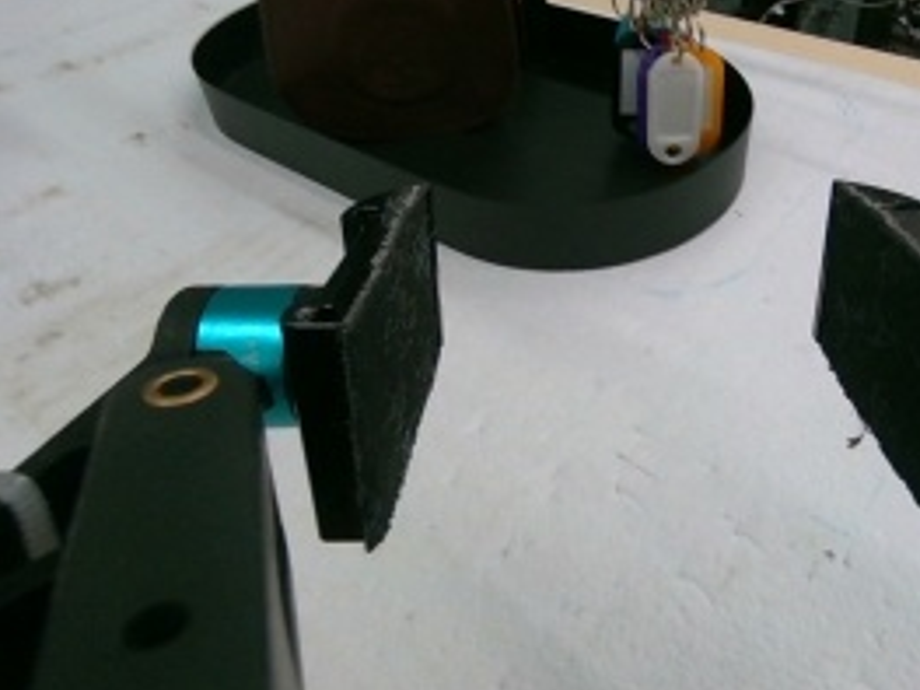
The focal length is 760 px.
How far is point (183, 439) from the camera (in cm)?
6.5
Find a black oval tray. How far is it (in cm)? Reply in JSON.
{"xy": [512, 169], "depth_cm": 33.6}
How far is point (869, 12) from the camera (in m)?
1.639
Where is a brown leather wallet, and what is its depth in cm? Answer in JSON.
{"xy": [393, 26], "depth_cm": 32.1}
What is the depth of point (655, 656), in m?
0.178
